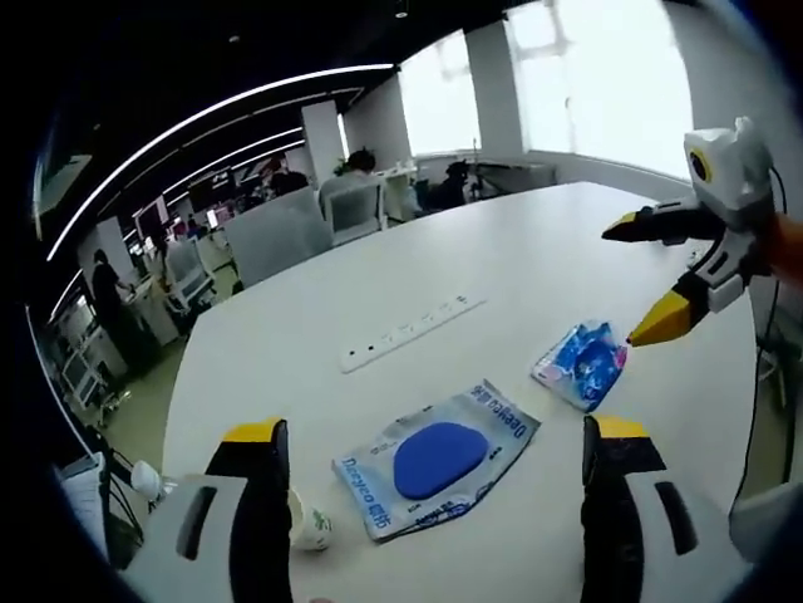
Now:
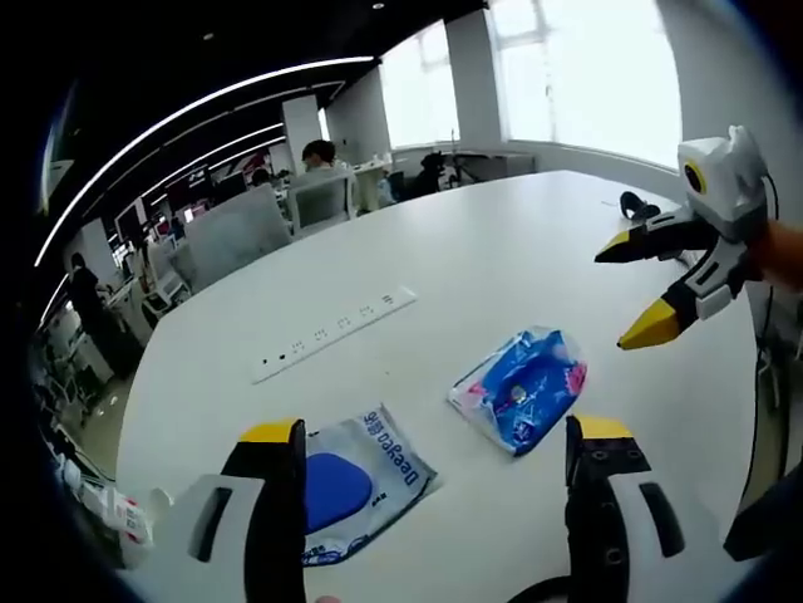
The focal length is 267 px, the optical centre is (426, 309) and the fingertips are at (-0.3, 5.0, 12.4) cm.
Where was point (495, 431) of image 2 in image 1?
[572, 394]
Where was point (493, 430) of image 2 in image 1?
[571, 393]
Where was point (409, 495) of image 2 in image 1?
[520, 444]
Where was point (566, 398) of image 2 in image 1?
[615, 372]
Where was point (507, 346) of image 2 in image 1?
[568, 336]
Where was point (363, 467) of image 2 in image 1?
[478, 430]
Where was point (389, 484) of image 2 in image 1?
[502, 439]
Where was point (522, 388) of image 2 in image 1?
[586, 364]
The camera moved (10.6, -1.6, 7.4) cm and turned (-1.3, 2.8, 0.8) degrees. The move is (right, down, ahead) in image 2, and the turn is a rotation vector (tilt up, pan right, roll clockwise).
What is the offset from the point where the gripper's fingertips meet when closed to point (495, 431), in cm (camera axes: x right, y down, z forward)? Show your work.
Same point in image 1: (572, 394)
Lens distortion: too large to triangulate
Estimated depth ≈ 22.1 cm
Right of the camera ≈ 6.3 cm
Down from the camera ≈ 11.2 cm
Offset = (right, down, depth) - fingertips = (6.3, 11.2, 22.1) - (-0.3, 5.0, 12.4) = (6.6, 6.2, 9.7) cm
Between the fingers? no
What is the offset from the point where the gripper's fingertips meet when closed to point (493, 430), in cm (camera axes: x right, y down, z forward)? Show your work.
Same point in image 1: (571, 393)
Lens distortion: too large to triangulate
Estimated depth ≈ 22.2 cm
Right of the camera ≈ 6.2 cm
Down from the camera ≈ 11.1 cm
Offset = (right, down, depth) - fingertips = (6.2, 11.1, 22.2) - (-0.3, 5.0, 12.4) = (6.5, 6.1, 9.8) cm
Between the fingers? no
